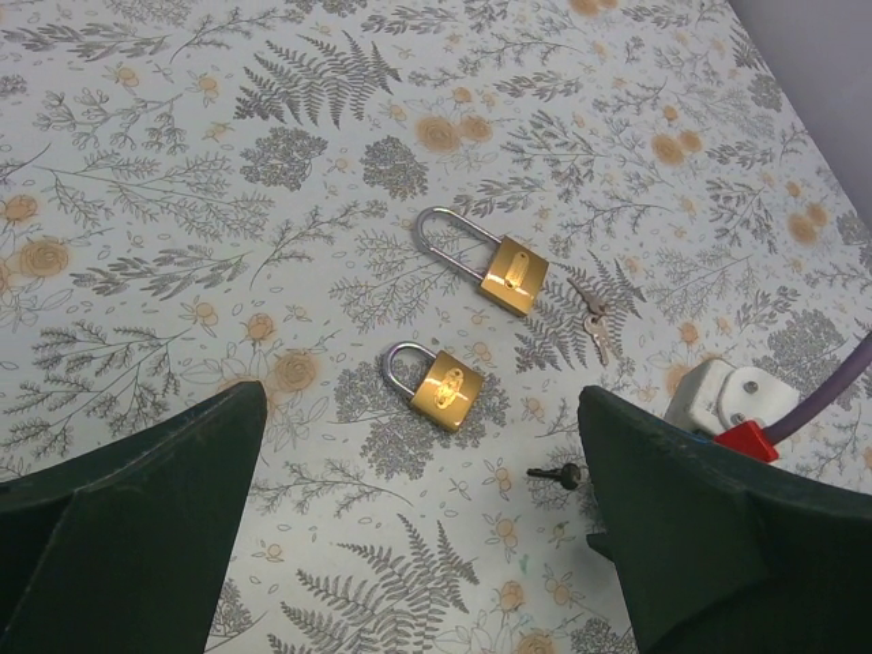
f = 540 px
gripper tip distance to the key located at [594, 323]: 341 mm
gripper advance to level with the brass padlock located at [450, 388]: 130 mm
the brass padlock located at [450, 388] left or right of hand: right
